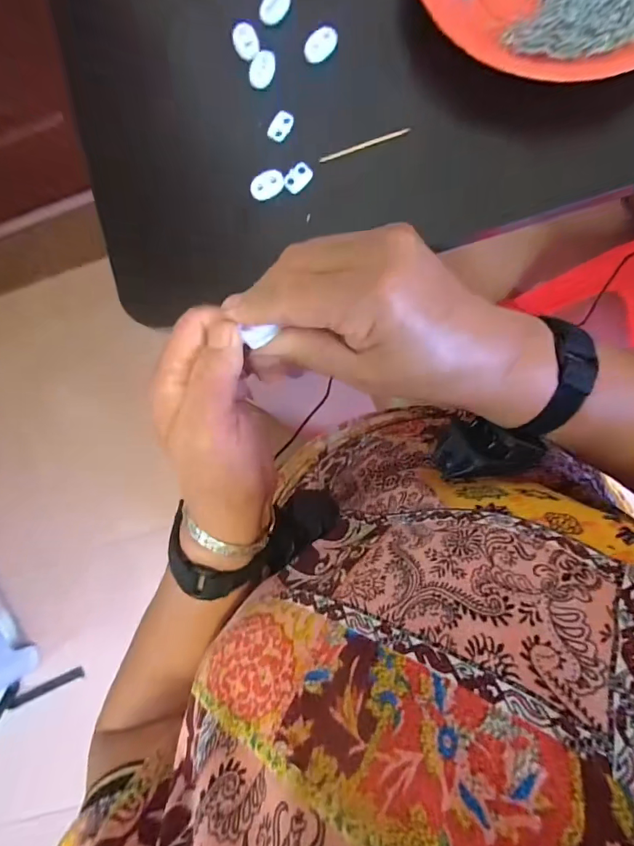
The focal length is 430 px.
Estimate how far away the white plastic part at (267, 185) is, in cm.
28.6
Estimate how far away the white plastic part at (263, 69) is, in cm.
28.8
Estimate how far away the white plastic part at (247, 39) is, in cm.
28.9
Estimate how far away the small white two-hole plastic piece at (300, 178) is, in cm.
28.7
